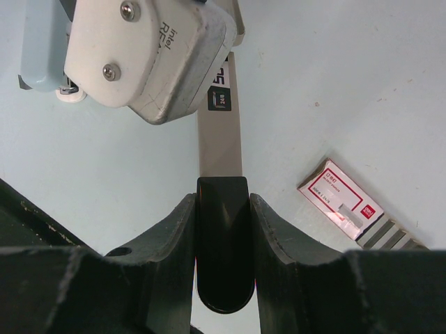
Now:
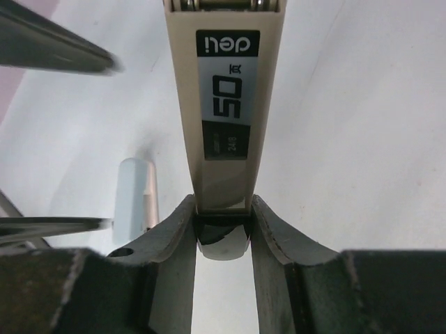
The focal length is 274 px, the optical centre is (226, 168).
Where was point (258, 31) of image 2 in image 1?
moved
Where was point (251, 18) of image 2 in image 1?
moved
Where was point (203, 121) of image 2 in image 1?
moved
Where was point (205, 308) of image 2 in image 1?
[147, 172]
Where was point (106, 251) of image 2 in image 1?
[11, 117]
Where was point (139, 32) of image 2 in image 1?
out of view
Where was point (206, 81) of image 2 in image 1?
moved
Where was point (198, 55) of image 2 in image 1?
moved
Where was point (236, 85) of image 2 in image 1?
moved
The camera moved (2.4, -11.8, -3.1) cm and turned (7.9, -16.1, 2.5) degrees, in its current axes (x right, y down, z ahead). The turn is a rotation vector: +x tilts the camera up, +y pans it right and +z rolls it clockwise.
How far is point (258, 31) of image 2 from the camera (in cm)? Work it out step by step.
Same point in image 1: it moved, so can't triangulate
Depth by eye: about 6.3 cm
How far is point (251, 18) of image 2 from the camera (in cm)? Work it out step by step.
Same point in image 1: it moved, so can't triangulate
Depth by eye: about 6.1 cm
